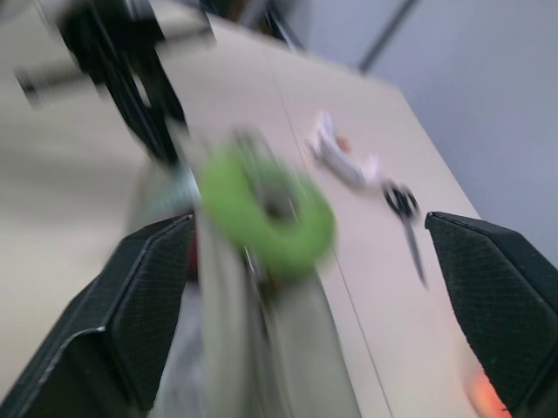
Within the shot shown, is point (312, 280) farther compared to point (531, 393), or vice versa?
point (312, 280)

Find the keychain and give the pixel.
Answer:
(271,213)

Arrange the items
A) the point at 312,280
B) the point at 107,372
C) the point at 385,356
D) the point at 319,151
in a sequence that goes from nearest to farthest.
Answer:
the point at 107,372 < the point at 312,280 < the point at 385,356 < the point at 319,151

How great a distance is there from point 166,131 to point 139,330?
16.8 cm

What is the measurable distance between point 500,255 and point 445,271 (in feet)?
0.084

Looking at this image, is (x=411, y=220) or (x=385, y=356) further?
(x=411, y=220)

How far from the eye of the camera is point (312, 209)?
0.189m

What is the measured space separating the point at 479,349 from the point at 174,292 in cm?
7.3

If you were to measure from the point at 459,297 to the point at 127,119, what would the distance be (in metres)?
0.200

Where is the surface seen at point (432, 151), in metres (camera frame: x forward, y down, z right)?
(0.757, -0.125, 0.348)

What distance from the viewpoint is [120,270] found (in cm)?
6.8

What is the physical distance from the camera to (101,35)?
0.635 ft

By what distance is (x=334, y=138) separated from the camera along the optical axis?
1.889 feet

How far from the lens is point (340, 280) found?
1.292 feet

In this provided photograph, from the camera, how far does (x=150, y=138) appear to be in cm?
20.9

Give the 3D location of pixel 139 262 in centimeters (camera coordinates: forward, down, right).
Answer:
(6.9, 1.1, -2.7)

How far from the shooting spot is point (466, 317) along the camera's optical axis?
83mm

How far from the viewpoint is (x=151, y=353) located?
0.231 ft
